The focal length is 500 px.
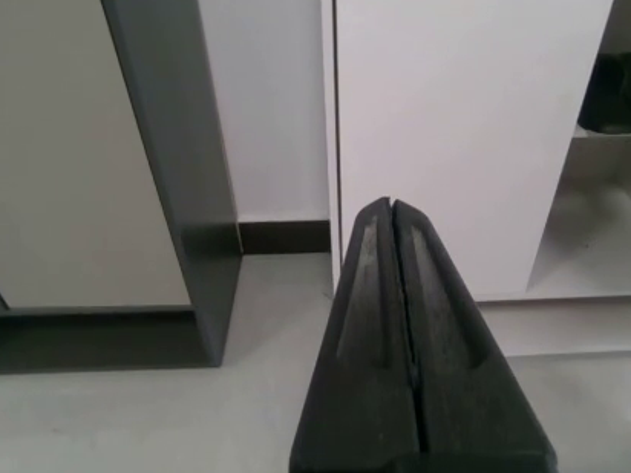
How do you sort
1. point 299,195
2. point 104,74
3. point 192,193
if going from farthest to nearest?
point 299,195, point 192,193, point 104,74

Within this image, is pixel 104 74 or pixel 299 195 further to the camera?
pixel 299 195

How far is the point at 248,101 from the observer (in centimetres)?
77.6

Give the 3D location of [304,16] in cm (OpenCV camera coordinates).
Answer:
(-1.5, -30.7, 69.3)

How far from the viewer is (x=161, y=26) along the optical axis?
54.9 centimetres

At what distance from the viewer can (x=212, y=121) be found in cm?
75.1

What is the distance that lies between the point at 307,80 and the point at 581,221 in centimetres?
47.8

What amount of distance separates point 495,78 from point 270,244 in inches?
22.30

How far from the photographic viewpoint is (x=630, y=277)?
25.80 inches

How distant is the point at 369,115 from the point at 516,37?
0.153 m

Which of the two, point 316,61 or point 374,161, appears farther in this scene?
point 316,61

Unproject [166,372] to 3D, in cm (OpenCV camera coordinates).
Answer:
(-21.9, 20.3, 75.1)

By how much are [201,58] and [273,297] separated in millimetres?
392

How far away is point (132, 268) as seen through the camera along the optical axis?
62.8cm

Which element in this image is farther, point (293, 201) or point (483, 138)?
point (293, 201)

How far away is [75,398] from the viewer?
0.726 meters

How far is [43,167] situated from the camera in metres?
0.540

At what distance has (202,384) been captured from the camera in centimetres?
73.0

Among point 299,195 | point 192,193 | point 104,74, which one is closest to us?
point 104,74

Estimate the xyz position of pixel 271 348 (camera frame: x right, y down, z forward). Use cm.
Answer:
(-6.5, 17.3, 77.3)

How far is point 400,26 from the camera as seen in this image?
0.440 m

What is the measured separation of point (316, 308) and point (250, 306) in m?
0.112

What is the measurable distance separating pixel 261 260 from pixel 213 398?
11.38 inches
